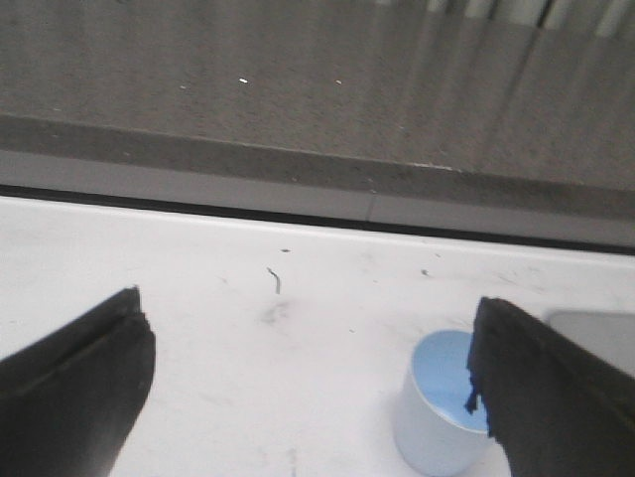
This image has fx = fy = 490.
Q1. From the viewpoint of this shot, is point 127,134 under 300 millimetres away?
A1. no

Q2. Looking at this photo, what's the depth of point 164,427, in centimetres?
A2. 34.1 centimetres

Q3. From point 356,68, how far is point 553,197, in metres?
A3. 0.320 metres

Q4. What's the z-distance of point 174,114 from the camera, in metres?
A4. 0.507 metres

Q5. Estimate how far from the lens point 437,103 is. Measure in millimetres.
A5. 624 millimetres

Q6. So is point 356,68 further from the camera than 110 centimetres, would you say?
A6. no

